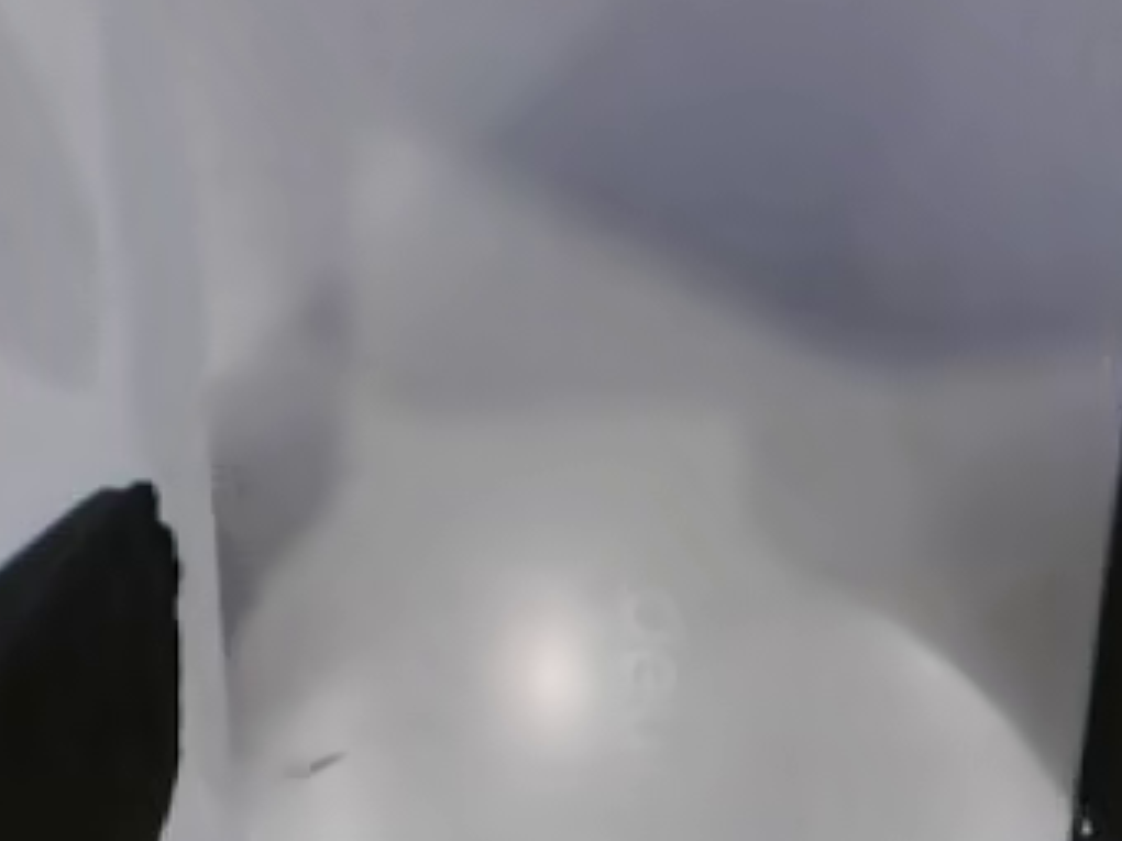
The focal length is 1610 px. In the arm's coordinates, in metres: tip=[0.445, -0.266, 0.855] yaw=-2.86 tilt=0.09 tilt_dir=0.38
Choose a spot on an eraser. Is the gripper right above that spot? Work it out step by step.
Eraser: pixel (661, 272)
Going straight down, the gripper lands at: (619, 582)
Gap right in the image ≈ 0.003 m
Gap up in the image ≈ 0.028 m
Image right, in the arm's axes = (cos(yaw), sin(yaw)) = (cos(-2.86), sin(-2.86)) = (-0.961, -0.278)
Image up, in the arm's axes = (-sin(yaw), cos(yaw)) = (0.278, -0.961)
Move = gap right × image right + gap up × image up = 0.003 × (-0.961, -0.278) + 0.028 × (0.278, -0.961) = (0.005, -0.028) m
Goal = tip + move = (0.445, -0.266) + (0.005, -0.028) = (0.450, -0.294) m
Length of the move = √(0.005² + (-0.028)²) = 0.028 m
Lined up (within 0.02 m)? 0.028 ≥ 0.02, so no
